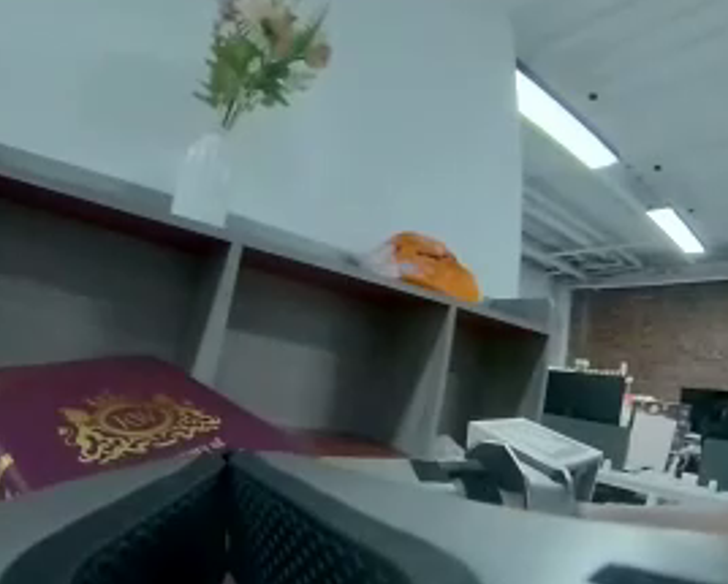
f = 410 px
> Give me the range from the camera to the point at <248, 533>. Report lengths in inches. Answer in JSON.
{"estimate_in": 3.9}
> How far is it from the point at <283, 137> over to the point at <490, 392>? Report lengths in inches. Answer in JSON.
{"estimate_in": 23.3}
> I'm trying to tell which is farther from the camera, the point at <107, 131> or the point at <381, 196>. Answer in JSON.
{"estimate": "point at <381, 196>"}
